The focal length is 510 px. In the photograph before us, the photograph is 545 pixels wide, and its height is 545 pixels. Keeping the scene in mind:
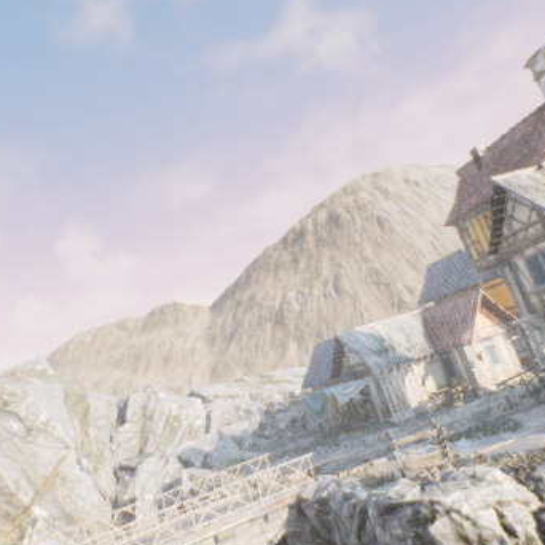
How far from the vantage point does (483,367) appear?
3416 cm

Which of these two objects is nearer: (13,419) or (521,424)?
(521,424)

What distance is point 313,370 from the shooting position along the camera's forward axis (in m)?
41.3

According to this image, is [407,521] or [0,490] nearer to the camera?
[407,521]

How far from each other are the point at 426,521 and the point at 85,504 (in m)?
26.3

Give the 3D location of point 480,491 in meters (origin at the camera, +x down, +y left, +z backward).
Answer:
(6.08, -5.59, -14.64)

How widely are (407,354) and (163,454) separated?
18.9 meters

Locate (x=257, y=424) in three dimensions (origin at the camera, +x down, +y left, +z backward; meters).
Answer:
(13.26, 1.55, -43.69)

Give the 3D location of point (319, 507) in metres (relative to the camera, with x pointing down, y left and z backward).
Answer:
(9.11, -1.69, -19.70)

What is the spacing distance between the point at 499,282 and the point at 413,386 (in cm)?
972

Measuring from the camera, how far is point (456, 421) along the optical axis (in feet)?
95.6

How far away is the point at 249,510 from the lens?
19881 millimetres

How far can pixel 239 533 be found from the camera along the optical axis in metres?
19.7

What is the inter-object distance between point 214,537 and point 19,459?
64.3ft

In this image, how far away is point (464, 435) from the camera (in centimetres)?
2250

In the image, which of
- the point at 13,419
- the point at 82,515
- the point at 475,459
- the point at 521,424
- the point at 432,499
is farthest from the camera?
the point at 13,419

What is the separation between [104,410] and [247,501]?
24259 millimetres

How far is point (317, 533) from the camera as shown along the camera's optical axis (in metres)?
19.8

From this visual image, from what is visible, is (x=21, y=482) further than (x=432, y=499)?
Yes

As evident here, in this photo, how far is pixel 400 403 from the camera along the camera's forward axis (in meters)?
33.3

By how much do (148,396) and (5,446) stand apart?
1312 cm

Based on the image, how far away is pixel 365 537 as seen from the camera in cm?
1711

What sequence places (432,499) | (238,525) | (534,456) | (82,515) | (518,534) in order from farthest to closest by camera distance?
1. (82,515)
2. (238,525)
3. (534,456)
4. (432,499)
5. (518,534)
